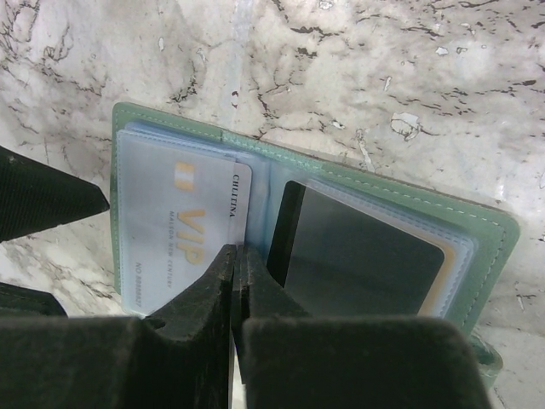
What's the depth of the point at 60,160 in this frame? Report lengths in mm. 203 mm
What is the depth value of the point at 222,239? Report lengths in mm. 147 mm
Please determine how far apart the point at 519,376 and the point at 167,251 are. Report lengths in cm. 13.5 cm
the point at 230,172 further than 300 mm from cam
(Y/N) N
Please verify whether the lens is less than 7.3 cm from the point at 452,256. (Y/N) N
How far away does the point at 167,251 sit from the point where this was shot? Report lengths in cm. 16.1 cm
